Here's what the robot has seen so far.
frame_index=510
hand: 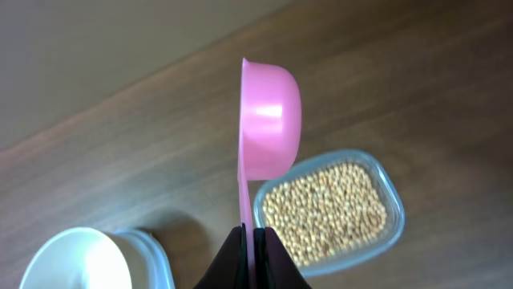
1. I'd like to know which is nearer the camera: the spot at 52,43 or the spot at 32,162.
the spot at 52,43
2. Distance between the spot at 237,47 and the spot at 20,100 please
390 mm
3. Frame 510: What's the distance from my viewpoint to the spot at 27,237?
473 mm
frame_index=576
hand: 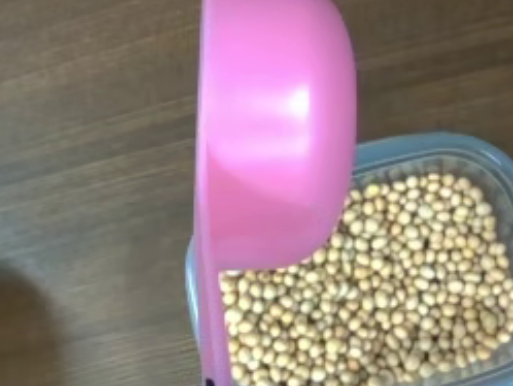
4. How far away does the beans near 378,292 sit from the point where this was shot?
320 mm
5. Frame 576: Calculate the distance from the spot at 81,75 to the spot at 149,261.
123 mm
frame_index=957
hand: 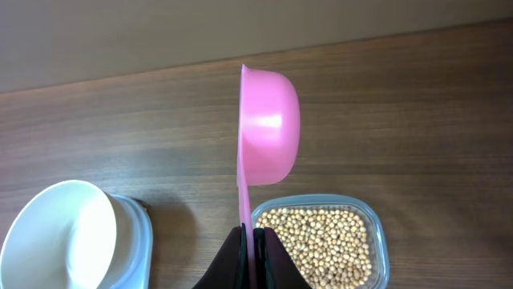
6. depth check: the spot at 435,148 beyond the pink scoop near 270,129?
yes
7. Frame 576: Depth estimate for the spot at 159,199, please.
387 mm
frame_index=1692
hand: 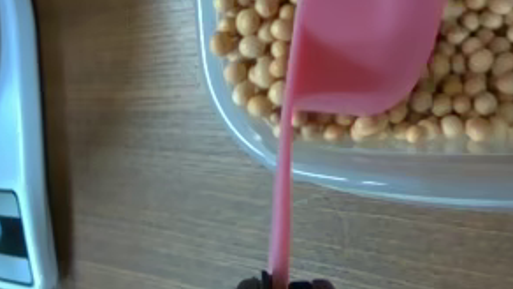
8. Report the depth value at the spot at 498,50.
158 mm
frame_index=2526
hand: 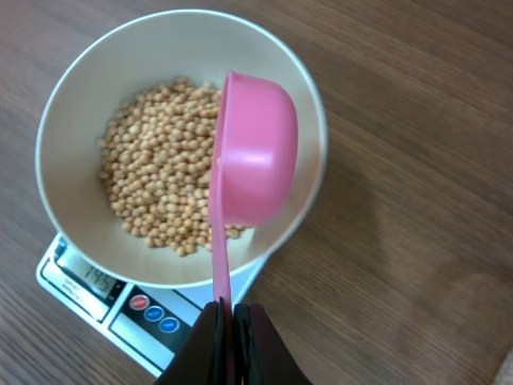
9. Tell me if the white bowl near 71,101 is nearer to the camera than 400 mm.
yes
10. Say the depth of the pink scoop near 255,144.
134 mm
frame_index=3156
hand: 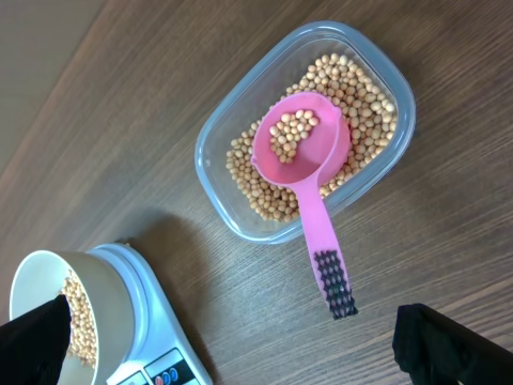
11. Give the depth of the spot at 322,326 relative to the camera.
317 mm
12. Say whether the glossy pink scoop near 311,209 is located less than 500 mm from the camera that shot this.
yes
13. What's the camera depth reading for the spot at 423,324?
87 mm
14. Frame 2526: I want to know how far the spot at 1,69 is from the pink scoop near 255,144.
337 mm
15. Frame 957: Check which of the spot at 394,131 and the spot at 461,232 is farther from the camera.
the spot at 394,131
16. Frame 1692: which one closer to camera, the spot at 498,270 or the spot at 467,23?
the spot at 467,23
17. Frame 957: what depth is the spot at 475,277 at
316 mm
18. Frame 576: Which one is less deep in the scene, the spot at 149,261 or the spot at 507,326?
the spot at 507,326
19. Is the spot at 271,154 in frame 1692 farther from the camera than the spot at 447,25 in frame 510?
no
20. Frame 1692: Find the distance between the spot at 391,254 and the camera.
224 mm
